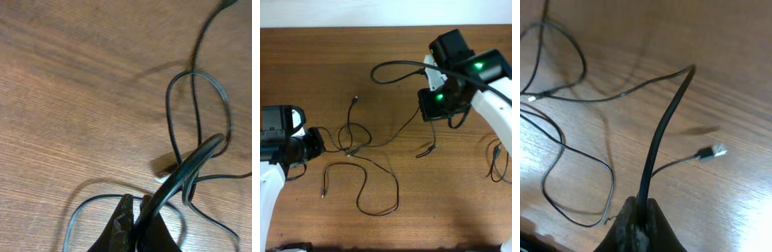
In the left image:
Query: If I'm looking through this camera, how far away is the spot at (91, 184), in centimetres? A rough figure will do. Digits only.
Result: 20
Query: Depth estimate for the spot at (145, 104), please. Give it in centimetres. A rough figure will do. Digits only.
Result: 21
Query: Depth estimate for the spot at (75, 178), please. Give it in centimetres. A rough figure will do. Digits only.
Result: 20
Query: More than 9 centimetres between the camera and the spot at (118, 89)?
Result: yes
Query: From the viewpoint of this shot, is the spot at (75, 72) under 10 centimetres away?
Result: no
